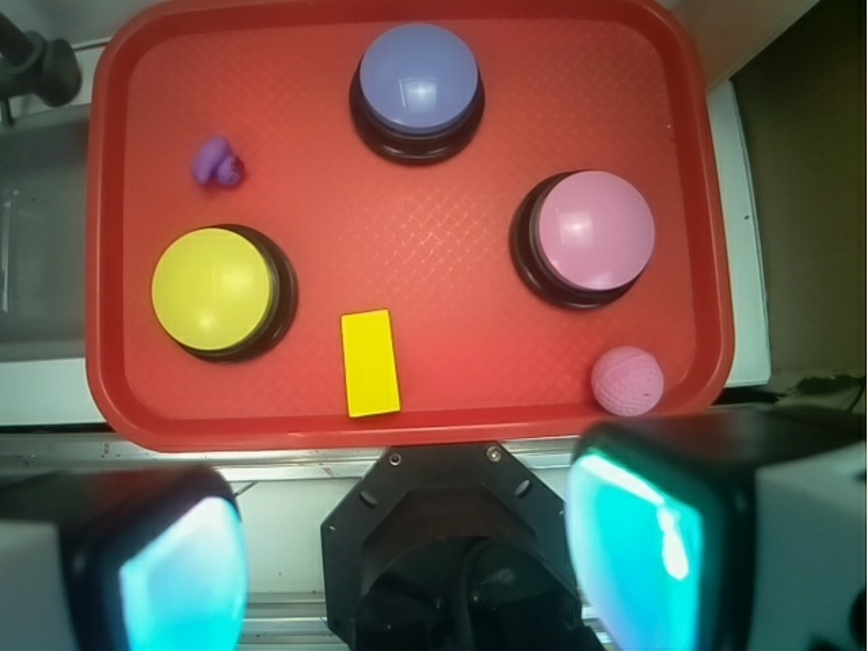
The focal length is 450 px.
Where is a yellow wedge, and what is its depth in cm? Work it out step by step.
Position in the image: (369, 361)
Opposite edges: (363, 313), (375, 414)
Size in the image = sqrt((375 - 363)^2 + (414 - 313)^2) = 102 px
Actual size: about 6.0 cm
Distance = focal length * actual size / size in the image = 450 * 6.0 / 102 = 26.5 cm
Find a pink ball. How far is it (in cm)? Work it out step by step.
Position in the image: (625, 381)
Opposite edges: (590, 381), (663, 381)
Size in the image = 663 - 590 = 73 px
Actual size: about 4.0 cm
Distance = focal length * actual size / size in the image = 450 * 4.0 / 73 = 24.7 cm
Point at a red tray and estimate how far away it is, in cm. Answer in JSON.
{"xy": [408, 176], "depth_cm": 28.2}
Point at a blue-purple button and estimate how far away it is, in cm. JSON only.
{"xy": [417, 82], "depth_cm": 25.0}
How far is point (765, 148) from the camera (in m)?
0.28
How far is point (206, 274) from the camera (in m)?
0.24
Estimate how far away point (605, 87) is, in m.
0.29
